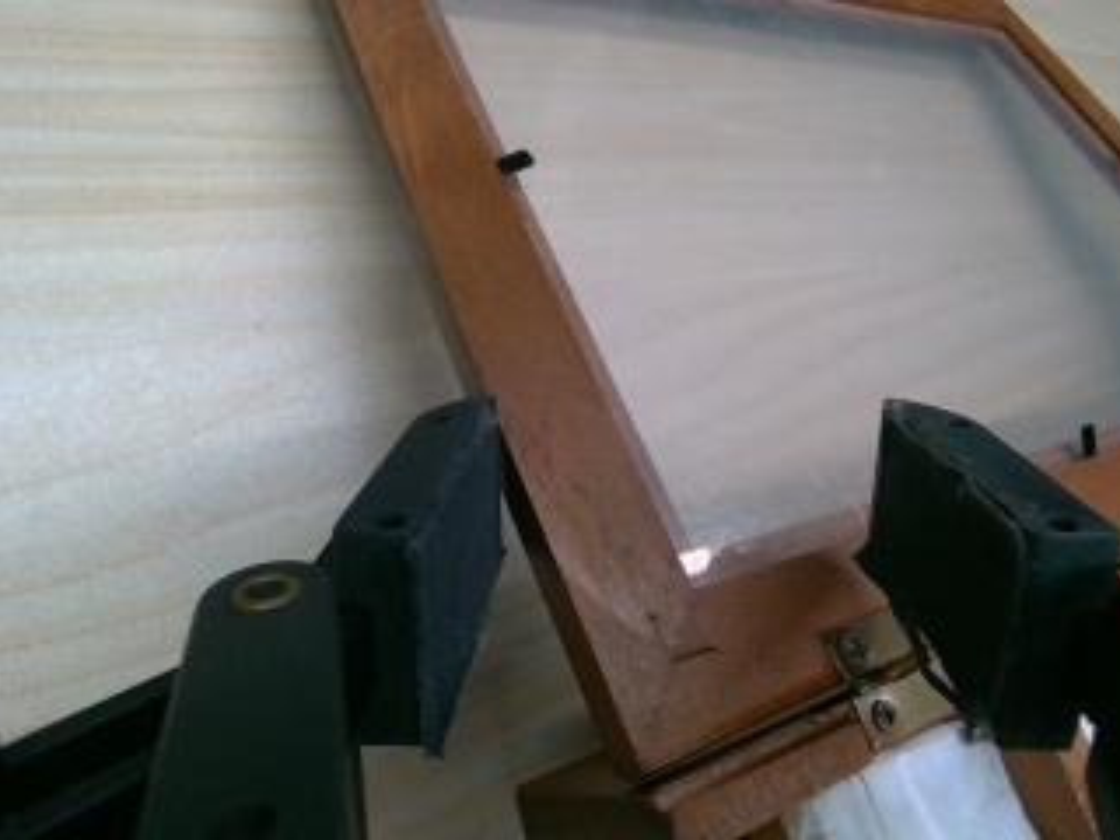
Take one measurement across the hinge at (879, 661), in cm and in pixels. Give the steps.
Real span ≈ 1.6 cm
Opposite edges: (859, 621), (915, 734)
Span in the image = √((915 - 859)² + (734 - 621)²) = 126 px
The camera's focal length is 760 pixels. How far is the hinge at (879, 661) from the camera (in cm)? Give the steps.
Depth = focal length × real span / span in the image = 760 × 1.6 / 126 = 9.7 cm
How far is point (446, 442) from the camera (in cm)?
8.1
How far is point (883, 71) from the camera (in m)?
0.263
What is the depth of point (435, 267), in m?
0.114
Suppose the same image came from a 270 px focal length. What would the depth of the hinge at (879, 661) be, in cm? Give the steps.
Depth = focal length × real span / span in the image = 270 × 1.6 / 126 = 3.4 cm
